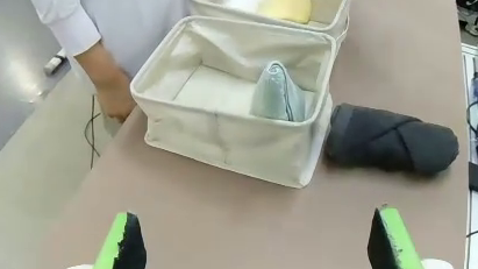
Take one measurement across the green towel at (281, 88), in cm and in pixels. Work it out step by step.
Physical size ≈ 7.4 cm
Edge pixels: (277, 119), (284, 66)
Size in pixels = √((284 - 277)² + (119 - 66)²) = 53 px
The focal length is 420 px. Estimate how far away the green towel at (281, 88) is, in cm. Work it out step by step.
Depth = focal length × physical size / size in pixels = 420 × 7.4 / 53 = 58.6 cm
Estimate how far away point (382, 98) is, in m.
0.765
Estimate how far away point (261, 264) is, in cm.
54.4
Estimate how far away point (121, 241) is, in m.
0.119
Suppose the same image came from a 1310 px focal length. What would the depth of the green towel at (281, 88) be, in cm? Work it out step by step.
Depth = focal length × physical size / size in pixels = 1310 × 7.4 / 53 = 182.9 cm
